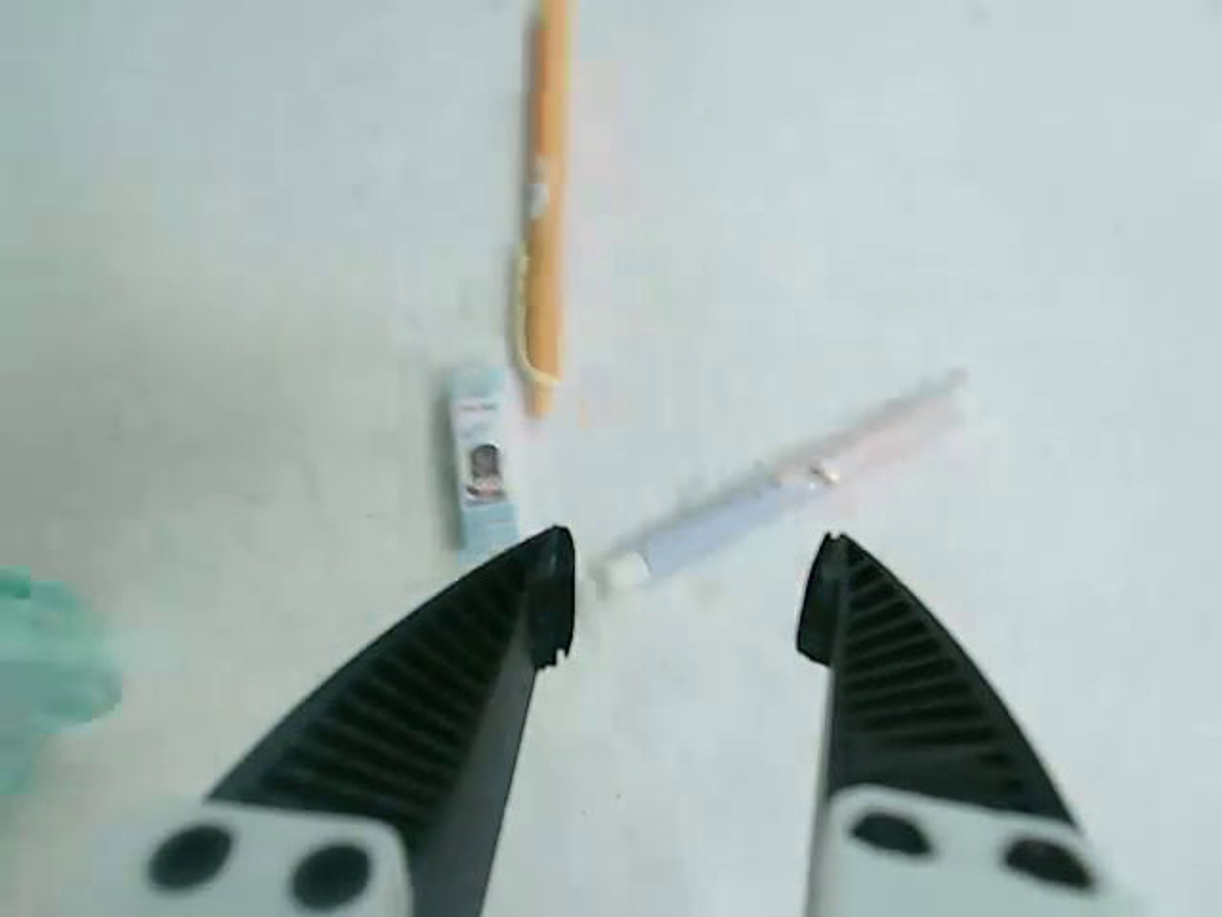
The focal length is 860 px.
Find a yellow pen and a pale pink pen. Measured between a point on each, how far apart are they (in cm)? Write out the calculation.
Yellow pen: pixel (548, 94), depth: about 29.0 cm
Pale pink pen: pixel (905, 421), depth: about 30.8 cm
Difference across the image: about 16.6 cm
Depth difference = 30.8 - 29.0 = 1.8 cm
Straight-line distance = sqrt(difference across the image^2 + depth difference^2) = sqrt(16.6^2 + 1.8^2) = 16.7 cm
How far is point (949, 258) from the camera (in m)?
0.31
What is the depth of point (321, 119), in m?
0.28
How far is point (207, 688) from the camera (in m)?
0.27
